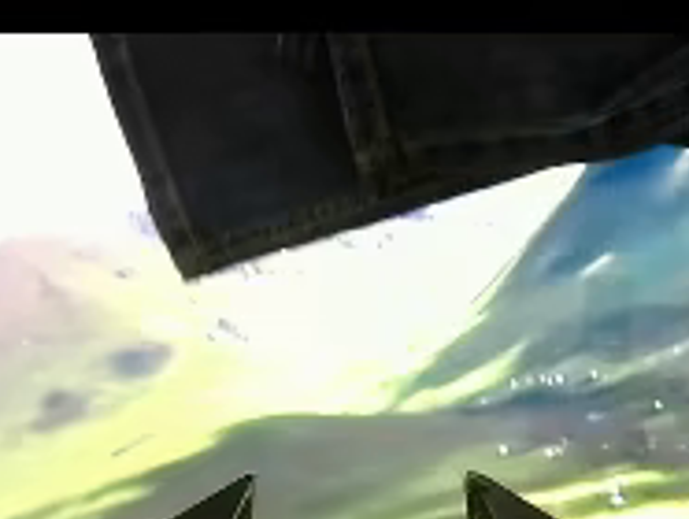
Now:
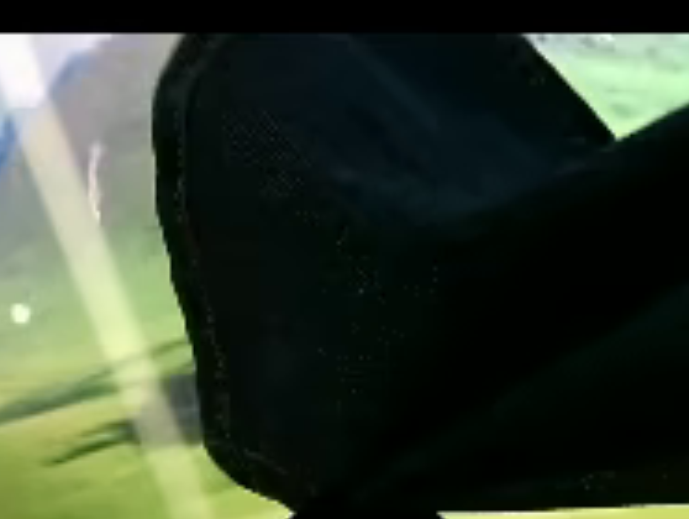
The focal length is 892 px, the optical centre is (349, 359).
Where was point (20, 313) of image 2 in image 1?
out of view
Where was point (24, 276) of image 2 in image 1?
out of view
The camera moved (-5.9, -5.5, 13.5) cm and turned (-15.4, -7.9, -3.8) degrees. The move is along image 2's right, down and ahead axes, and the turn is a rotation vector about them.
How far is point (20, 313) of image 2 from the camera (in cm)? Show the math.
Same point in image 1: out of view, so can't triangulate
Depth by eye ≈ 46.3 cm
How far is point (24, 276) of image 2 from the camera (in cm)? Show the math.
Same point in image 1: out of view, so can't triangulate
Depth by eye ≈ 45.4 cm
